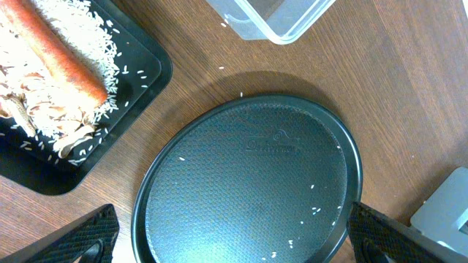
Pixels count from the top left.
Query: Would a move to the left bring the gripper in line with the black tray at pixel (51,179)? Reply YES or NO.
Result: YES
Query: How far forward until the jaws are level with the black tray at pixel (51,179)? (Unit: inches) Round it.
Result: ~5 in
